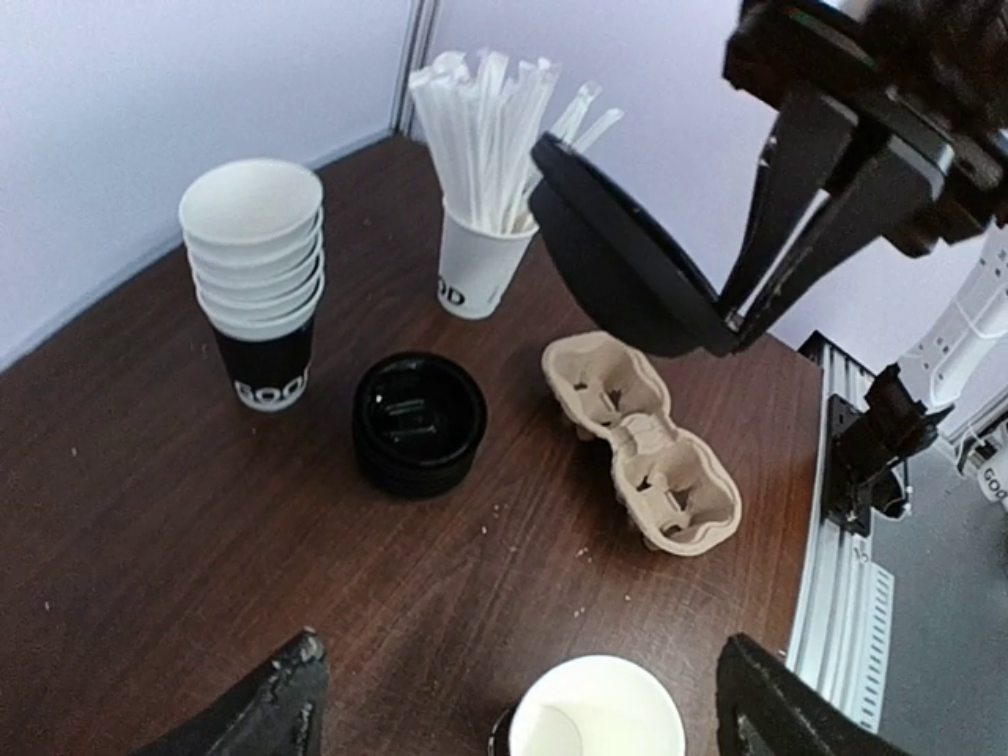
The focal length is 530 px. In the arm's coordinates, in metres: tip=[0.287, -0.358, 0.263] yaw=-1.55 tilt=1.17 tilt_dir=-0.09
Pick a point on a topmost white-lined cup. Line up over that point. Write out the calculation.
Topmost white-lined cup: pixel (260, 200)
Where the gripper would land: (425, 742)
Error right in the image ~ -0.155 m
Error up in the image ~ 0.267 m
Image right, in the arm's axes = (cos(yaw), sin(yaw)) = (cos(-1.55), sin(-1.55)) = (0.021, -1.000)
Image up, in the arm's axes = (-sin(yaw), cos(yaw)) = (1.000, 0.021)
Move = error right * image right + error up * image up = -0.155 * (0.021, -1.000) + 0.267 * (1.000, 0.021) = (0.264, 0.161) m
Goal = tip + move = (0.287, -0.358) + (0.264, 0.161) = (0.551, -0.197) m
Length of the move = sqrt(0.264**2 + 0.161**2) = 0.309 m
Lined up to begin with (within 0.02 m)? 0.309 >= 0.02, so no
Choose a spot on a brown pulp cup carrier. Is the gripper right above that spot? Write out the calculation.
Brown pulp cup carrier: pixel (673, 484)
Where the gripper would land: (425, 742)
Error right in the image ~ 0.192 m
Error up in the image ~ 0.214 m
Image right, in the arm's axes = (cos(yaw), sin(yaw)) = (cos(-1.55), sin(-1.55)) = (0.021, -1.000)
Image up, in the arm's axes = (-sin(yaw), cos(yaw)) = (1.000, 0.021)
Move = error right * image right + error up * image up = 0.192 * (0.021, -1.000) + 0.214 * (1.000, 0.021) = (0.218, -0.188) m
Goal = tip + move = (0.287, -0.358) + (0.218, -0.188) = (0.505, -0.546) m
Length of the move = sqrt(0.218**2 + (-0.188)**2) = 0.288 m
Lined up (within 0.02 m)? 0.288 >= 0.02, so no
